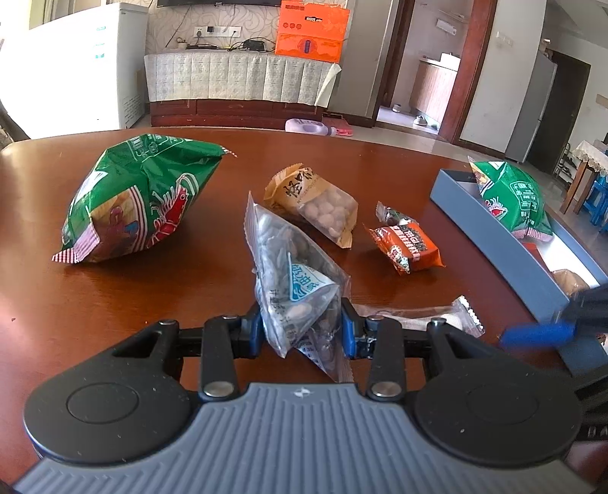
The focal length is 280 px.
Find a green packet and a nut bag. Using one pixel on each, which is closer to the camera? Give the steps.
Green packet: at (138, 191), depth ≈ 13.5 cm
Nut bag: at (296, 191), depth ≈ 21.9 cm
Comparison: 13.5 < 21.9
Closer: green packet
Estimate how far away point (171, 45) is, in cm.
157.0
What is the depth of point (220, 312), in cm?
16.3
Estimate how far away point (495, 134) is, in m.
2.42
